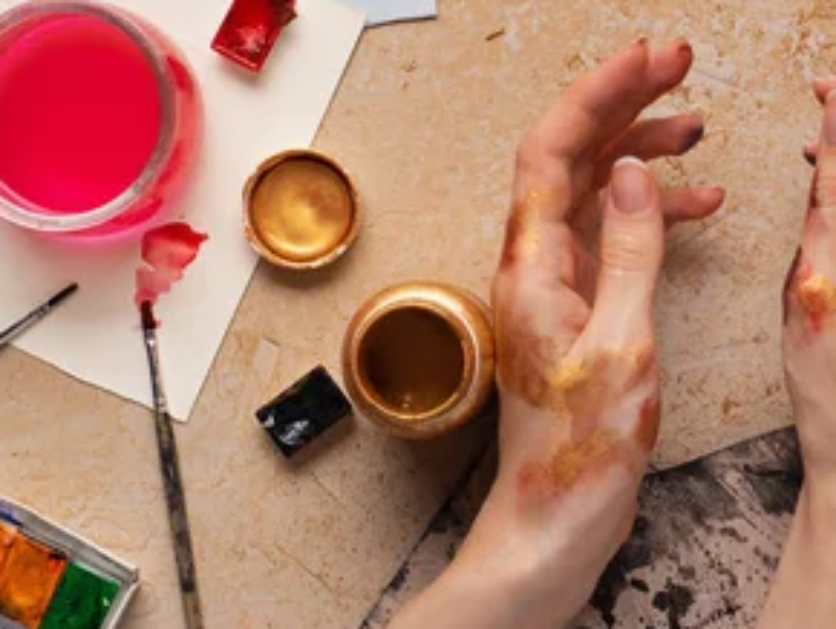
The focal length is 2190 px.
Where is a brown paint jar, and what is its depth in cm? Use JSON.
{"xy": [422, 359], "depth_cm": 70.9}
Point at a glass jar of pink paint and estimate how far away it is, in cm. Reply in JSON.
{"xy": [73, 119], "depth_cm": 71.7}
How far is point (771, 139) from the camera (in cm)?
73.6
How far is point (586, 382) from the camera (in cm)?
67.4
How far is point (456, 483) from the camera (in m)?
0.73
